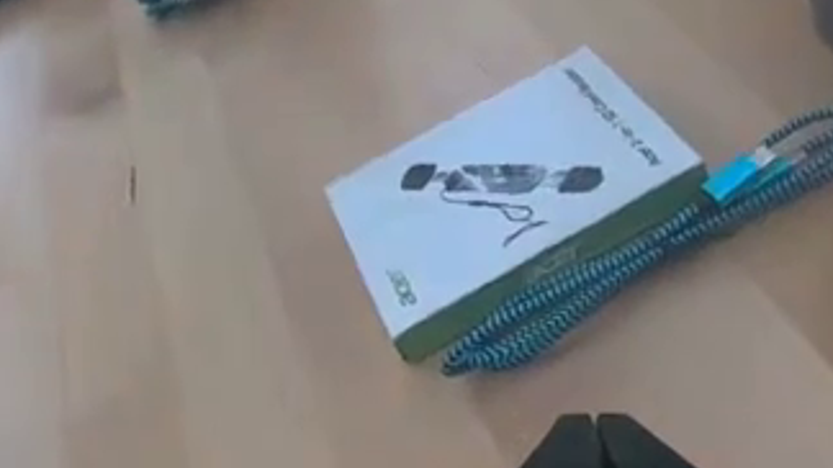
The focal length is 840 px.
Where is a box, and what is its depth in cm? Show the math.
Pixel: (536, 181)
Opposite edges: (364, 278), (659, 116)
Apparent span = sqrt((659 - 364)^2 + (278 - 116)^2) = 337 px
Actual span: about 11.6 cm
Distance = focal length * actual span / apparent span = 840 * 11.6 / 337 = 28.9 cm
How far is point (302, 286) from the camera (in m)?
0.317
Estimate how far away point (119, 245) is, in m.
0.366
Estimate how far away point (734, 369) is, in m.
0.244
